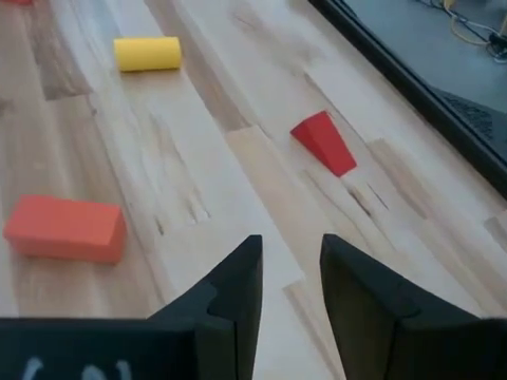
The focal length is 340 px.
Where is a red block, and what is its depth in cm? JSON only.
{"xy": [315, 132], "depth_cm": 31.0}
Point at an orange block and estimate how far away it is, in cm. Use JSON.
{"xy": [57, 228], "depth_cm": 20.6}
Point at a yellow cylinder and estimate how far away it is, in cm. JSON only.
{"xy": [142, 53], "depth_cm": 32.5}
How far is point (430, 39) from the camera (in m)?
2.43
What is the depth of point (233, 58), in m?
0.38
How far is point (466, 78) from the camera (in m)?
2.21
